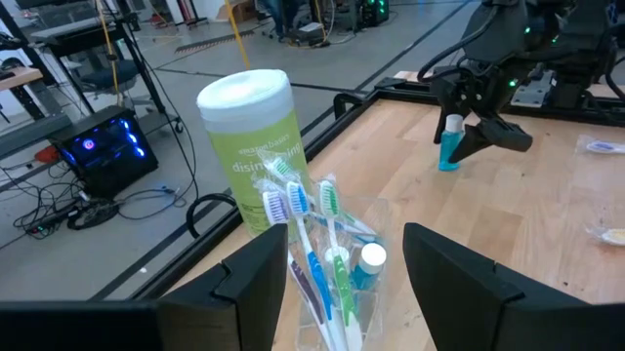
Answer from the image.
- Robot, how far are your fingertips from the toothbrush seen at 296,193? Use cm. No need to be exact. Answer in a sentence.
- The Euclidean distance from the gripper fingertips to the toothbrush seen at 296,193 is 16 centimeters.
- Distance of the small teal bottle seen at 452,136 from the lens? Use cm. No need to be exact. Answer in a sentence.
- The small teal bottle seen at 452,136 appears at a camera distance of 47 centimeters.
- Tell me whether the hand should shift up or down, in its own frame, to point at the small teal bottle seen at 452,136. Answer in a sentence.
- In gripper coordinates, pointing straight at the small teal bottle seen at 452,136 requires the gripper to move down.
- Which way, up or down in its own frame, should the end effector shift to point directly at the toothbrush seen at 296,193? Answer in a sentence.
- In the tool frame, the vertical direction toward the toothbrush seen at 296,193 is down.
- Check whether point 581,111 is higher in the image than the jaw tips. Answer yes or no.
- Yes.
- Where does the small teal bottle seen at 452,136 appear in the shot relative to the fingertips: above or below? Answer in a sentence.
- The small teal bottle seen at 452,136 appears above the fingertips in the shot.
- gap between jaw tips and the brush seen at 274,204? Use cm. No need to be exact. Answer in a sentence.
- The Euclidean distance from the gripper fingertips to the brush seen at 274,204 is 16 centimeters.
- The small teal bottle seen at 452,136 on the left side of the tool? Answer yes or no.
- No
